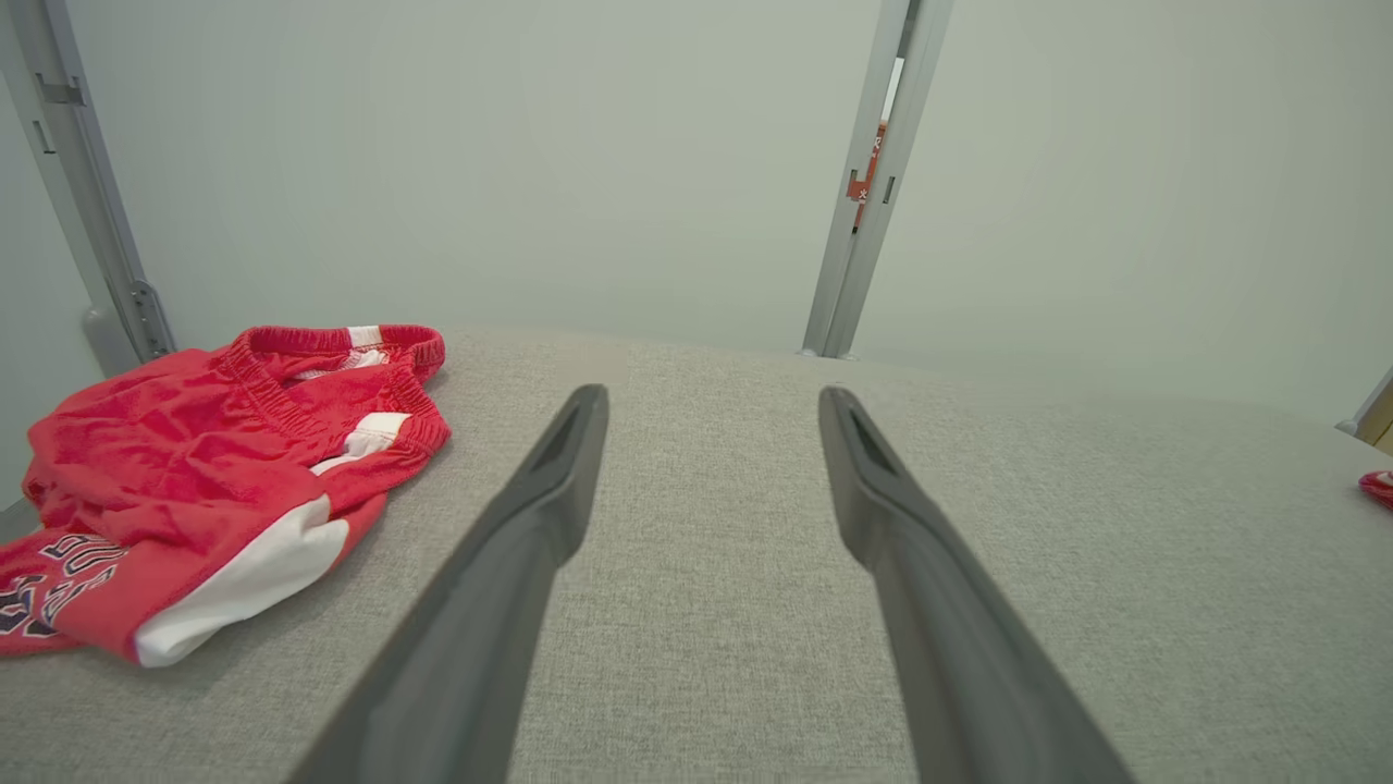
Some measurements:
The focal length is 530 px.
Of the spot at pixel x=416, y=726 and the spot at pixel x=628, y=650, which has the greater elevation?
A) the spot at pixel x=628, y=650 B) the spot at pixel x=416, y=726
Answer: B) the spot at pixel x=416, y=726
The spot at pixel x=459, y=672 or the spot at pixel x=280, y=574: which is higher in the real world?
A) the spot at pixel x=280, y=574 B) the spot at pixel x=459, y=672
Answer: B) the spot at pixel x=459, y=672
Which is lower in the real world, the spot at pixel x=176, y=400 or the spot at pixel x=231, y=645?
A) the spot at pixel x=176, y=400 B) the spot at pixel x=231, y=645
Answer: B) the spot at pixel x=231, y=645
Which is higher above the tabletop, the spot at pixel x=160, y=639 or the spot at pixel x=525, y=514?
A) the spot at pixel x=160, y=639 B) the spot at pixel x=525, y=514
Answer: B) the spot at pixel x=525, y=514
